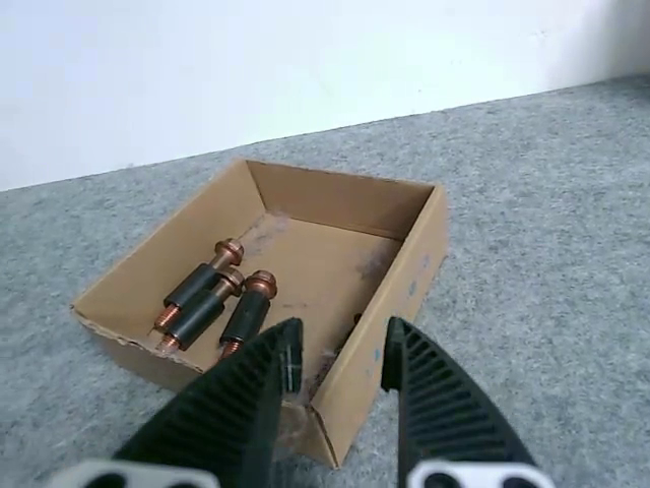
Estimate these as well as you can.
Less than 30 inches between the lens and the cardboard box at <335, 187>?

yep

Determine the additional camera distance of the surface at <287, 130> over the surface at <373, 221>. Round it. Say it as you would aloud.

six inches

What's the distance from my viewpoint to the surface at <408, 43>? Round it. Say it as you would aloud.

seventeen inches

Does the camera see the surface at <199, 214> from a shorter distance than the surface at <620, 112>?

yep

